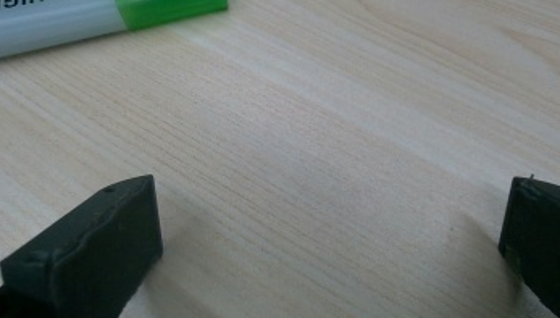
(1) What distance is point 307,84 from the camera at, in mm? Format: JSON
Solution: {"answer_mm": 124}
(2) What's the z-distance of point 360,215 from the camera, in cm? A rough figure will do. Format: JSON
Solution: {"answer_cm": 10}
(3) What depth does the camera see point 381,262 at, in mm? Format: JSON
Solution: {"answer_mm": 95}
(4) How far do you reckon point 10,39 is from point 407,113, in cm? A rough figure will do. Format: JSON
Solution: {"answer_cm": 14}
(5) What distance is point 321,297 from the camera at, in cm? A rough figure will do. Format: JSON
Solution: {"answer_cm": 9}
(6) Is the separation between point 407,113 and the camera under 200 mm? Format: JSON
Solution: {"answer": true}
